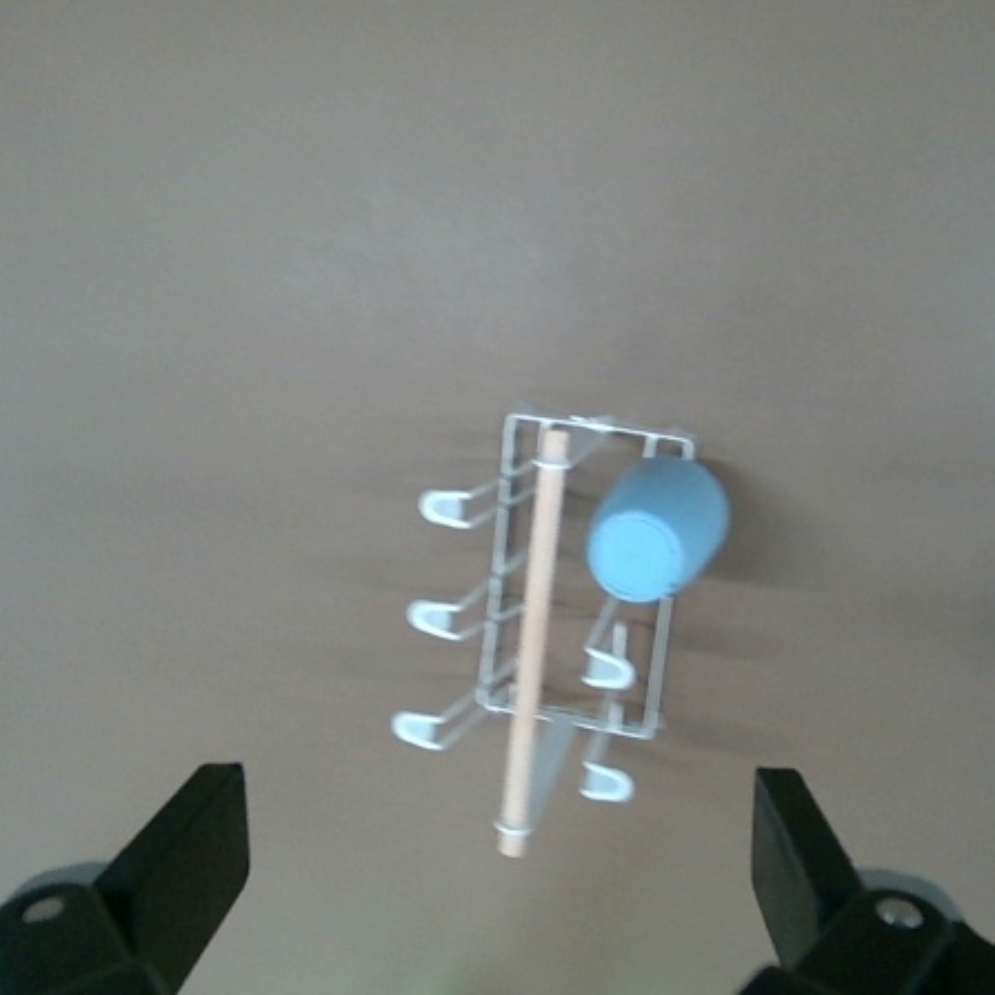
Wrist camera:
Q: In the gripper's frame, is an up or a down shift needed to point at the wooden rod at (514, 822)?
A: Down.
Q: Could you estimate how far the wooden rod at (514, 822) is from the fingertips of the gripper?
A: 13.9 in.
